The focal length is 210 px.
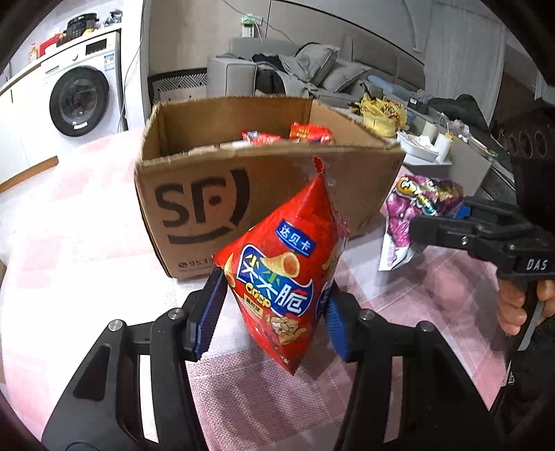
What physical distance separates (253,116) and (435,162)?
110.5cm

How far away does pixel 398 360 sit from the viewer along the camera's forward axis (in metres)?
0.121

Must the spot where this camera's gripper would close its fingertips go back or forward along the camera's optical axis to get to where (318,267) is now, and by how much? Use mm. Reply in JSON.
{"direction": "back", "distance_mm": 46}

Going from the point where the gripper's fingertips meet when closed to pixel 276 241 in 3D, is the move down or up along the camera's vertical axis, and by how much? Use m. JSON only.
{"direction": "up", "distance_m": 0.024}

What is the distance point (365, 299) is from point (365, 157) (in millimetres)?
119

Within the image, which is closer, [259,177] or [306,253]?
[306,253]

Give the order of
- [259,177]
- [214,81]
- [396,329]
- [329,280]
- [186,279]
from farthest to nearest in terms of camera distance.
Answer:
[214,81]
[186,279]
[259,177]
[329,280]
[396,329]

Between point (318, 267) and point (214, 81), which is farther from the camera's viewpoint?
point (214, 81)

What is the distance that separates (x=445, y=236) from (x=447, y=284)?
127 millimetres

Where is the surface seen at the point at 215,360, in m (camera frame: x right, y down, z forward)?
(-0.041, 0.101, 0.119)

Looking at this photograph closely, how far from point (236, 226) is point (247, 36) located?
2373 millimetres

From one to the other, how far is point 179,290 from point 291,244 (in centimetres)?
12.4

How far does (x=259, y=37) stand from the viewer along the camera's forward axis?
5.566ft

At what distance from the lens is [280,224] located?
3.41 inches

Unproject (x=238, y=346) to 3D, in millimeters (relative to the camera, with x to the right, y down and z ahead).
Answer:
(-26, 94, 131)

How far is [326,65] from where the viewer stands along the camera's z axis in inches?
66.13

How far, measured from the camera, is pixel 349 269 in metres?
0.189

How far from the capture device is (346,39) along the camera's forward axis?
201.3cm

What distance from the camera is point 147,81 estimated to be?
1485 millimetres

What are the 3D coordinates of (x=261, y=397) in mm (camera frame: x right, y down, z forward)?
(-9, 122, 104)

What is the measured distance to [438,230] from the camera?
118 millimetres

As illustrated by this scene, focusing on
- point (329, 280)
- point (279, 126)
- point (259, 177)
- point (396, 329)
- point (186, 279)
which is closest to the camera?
point (396, 329)

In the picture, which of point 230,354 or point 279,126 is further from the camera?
point 279,126

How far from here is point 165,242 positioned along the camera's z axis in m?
0.129

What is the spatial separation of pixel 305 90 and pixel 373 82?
5.266 ft

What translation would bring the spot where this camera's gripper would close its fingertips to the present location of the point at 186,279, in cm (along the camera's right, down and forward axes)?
(-7.5, 2.1, 3.6)

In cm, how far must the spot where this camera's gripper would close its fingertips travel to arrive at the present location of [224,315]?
6.0
